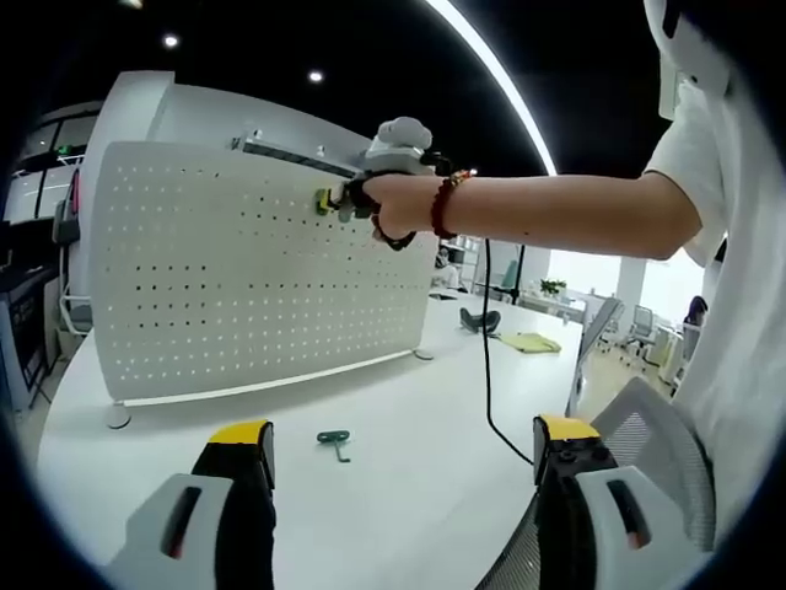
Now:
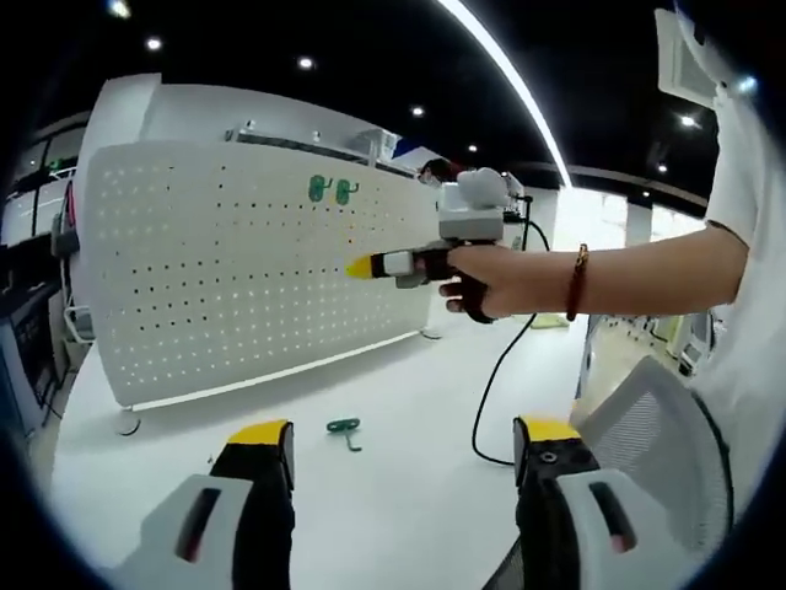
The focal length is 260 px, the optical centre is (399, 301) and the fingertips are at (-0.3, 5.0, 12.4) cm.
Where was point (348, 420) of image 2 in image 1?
[338, 431]
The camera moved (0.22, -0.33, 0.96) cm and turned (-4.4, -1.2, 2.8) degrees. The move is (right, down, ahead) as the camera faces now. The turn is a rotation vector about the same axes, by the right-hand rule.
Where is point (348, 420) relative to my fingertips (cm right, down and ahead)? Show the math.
In image 1: (338, 431)
Lens distortion: too large to triangulate
Estimated depth ≈ 30.5 cm
Right of the camera ≈ -6.5 cm
Down from the camera ≈ 15.2 cm
From the fingertips = (right, down, depth) − fingertips = (-6.5, 15.2, 30.5) − (-0.3, 5.0, 12.4) = (-6.2, 10.2, 18.1) cm
Is that point where the fingertips would close? no
